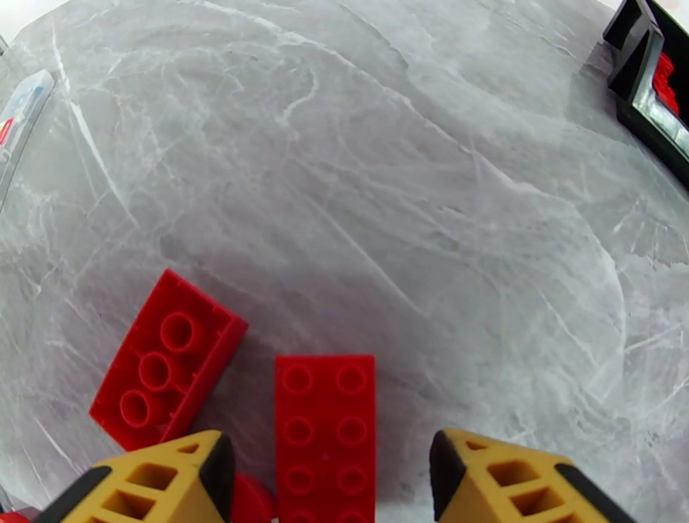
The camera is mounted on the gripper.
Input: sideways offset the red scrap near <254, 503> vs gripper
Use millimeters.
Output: Left by 27 millimeters
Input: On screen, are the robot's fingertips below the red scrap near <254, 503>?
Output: No
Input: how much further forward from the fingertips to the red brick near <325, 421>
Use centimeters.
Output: 1.2 centimeters
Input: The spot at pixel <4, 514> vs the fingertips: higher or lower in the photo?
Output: Lower
